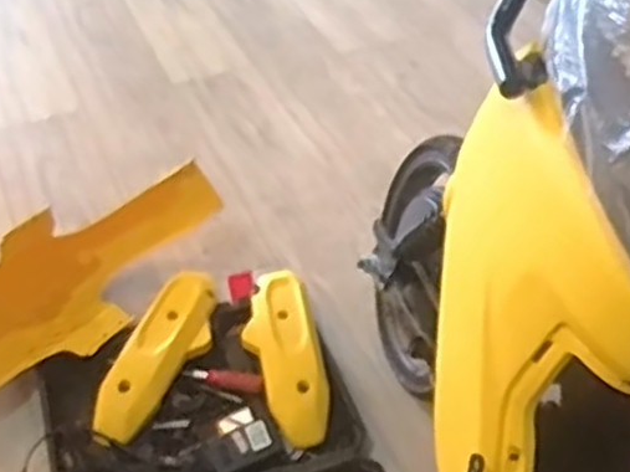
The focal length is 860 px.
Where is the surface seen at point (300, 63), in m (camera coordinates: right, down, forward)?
(-0.033, -0.386, 1.915)

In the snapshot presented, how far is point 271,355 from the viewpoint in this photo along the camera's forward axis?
124.6 cm

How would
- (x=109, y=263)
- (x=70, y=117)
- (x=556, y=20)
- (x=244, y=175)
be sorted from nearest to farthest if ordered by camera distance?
(x=556, y=20) < (x=109, y=263) < (x=244, y=175) < (x=70, y=117)

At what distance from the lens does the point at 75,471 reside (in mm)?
1167

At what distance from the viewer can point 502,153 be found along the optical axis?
0.831 metres

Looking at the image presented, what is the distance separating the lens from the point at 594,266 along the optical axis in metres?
0.681

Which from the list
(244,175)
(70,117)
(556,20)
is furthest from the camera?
(70,117)

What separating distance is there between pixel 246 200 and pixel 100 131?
37.0 centimetres

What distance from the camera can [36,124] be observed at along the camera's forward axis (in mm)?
1737

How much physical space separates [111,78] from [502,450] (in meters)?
1.275

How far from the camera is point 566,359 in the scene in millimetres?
722

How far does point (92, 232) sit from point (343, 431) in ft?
1.670

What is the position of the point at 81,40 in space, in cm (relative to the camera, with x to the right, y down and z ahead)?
(-51.1, -42.9, 189.8)

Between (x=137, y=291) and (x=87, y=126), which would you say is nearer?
(x=137, y=291)

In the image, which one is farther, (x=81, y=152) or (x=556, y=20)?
(x=81, y=152)

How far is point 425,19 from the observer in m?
2.192

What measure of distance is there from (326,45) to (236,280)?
76.3 centimetres

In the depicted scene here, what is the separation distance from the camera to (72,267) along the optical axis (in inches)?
53.97

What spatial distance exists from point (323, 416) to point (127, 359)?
293mm

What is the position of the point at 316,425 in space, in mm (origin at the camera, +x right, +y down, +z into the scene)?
(2, 262, 1194)

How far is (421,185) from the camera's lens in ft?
4.123

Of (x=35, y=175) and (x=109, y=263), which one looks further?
(x=35, y=175)

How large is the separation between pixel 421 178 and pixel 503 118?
440 mm
